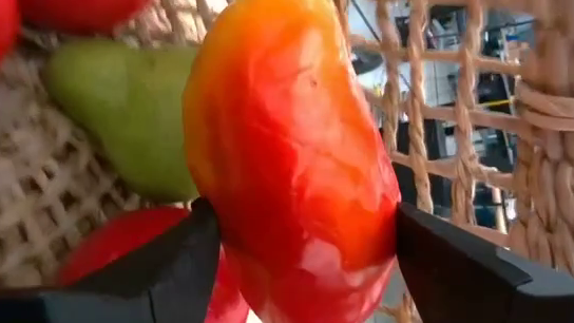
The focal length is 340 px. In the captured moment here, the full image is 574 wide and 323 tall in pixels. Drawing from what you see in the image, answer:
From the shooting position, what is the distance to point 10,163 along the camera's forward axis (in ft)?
0.480

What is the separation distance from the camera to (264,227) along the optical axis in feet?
0.294

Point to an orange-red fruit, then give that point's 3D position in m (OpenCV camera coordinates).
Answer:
[291, 154], at (0.001, -0.002, 0.084)

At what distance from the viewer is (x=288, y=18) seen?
0.080 metres

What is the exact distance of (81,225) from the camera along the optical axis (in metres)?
0.163

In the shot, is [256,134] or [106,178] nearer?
[256,134]

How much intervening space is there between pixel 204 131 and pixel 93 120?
0.312ft

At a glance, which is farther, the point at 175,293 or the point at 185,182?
the point at 185,182

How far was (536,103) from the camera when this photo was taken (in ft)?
0.416

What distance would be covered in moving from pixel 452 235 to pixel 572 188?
0.075 m

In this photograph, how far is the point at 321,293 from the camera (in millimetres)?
92

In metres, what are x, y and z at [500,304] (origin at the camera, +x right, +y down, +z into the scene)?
(0.038, 0.026, 0.062)

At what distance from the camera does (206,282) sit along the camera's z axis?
89mm

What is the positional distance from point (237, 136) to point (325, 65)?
0.028 meters

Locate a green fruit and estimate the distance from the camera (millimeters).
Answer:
(117, 107), 154 millimeters

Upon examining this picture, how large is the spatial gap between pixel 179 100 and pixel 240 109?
0.268 feet

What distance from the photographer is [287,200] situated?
8.6 centimetres

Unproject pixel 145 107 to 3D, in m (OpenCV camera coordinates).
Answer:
(-0.064, -0.025, 0.154)
